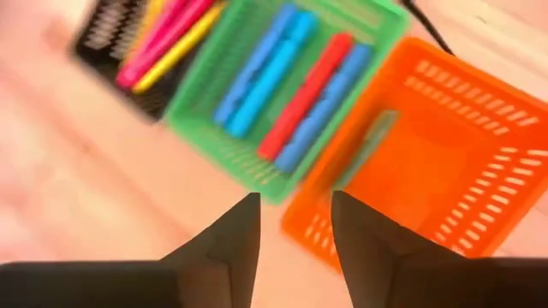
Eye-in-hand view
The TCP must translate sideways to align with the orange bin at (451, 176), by 13 centimeters right.
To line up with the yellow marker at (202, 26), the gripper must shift left.
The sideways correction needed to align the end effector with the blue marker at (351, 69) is 5 centimeters right.
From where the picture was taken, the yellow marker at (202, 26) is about 25 centimeters away.
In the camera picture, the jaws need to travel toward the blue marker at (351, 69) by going up.
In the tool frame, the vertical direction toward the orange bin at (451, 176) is down.
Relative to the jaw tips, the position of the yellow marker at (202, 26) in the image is higher.
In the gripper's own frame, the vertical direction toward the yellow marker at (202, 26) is up.
